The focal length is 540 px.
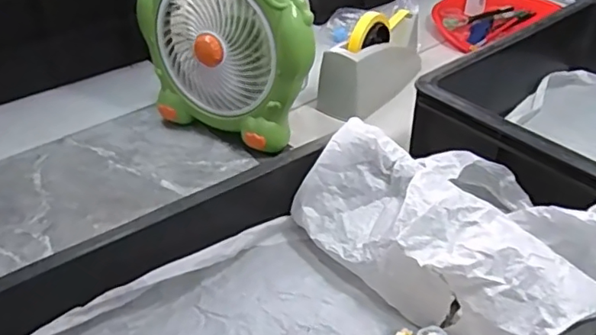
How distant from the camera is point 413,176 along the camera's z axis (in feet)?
1.672

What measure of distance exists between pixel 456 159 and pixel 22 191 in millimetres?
535

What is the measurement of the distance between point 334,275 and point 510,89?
39.3cm

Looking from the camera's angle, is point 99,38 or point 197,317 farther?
point 99,38

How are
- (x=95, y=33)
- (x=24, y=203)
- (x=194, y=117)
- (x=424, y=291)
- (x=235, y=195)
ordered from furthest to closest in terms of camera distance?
(x=95, y=33)
(x=194, y=117)
(x=24, y=203)
(x=235, y=195)
(x=424, y=291)

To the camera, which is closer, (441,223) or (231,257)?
(441,223)

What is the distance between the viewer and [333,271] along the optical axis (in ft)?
1.764

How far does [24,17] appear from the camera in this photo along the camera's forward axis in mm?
782

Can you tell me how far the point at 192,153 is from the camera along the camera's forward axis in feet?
2.368

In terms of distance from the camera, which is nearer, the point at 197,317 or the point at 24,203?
the point at 197,317

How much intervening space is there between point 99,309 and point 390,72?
21.01 inches

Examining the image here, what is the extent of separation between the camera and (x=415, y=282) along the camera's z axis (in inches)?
18.15

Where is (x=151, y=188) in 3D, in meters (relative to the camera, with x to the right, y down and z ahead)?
(-0.182, 0.025, 0.665)

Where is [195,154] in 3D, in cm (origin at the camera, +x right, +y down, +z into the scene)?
(-13.7, -1.8, 71.7)

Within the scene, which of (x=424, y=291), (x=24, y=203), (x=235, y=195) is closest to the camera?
(x=424, y=291)

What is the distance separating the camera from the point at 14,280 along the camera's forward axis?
0.441 meters

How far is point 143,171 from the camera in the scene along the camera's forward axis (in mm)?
701

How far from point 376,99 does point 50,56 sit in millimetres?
532

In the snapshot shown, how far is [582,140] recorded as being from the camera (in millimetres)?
703

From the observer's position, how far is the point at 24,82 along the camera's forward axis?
89.0 centimetres

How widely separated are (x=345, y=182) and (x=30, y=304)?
0.303m

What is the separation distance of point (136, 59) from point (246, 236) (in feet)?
1.949

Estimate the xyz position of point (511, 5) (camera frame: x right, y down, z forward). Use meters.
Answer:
(0.405, -0.308, 1.019)
